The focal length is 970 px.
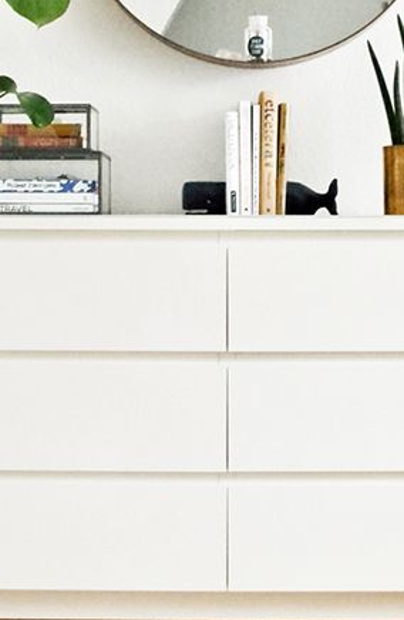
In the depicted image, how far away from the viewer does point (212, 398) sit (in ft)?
6.32

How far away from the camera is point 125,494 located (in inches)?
76.5

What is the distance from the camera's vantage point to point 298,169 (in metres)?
2.36

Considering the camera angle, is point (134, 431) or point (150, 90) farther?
point (150, 90)

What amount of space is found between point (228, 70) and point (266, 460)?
0.98 m

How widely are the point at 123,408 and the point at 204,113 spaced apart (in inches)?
32.1

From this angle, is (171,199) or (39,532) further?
(171,199)

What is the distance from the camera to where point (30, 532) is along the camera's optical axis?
6.42ft

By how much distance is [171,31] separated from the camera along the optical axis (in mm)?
2308

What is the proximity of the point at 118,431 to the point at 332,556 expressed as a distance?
49cm

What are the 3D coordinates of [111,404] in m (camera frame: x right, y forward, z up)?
(-0.18, 1.93, -0.19)

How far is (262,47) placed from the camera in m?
2.29

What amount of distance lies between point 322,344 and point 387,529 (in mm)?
387

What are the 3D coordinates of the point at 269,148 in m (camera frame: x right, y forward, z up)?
(0.15, 2.08, 0.35)

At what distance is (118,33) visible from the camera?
2345 millimetres

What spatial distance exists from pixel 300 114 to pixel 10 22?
0.74 m

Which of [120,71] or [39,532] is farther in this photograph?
[120,71]

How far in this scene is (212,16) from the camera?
230 centimetres

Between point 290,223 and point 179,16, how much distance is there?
0.72 meters

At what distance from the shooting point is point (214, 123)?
2.36m

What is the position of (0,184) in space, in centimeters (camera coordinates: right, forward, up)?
(-43, 208, 27)
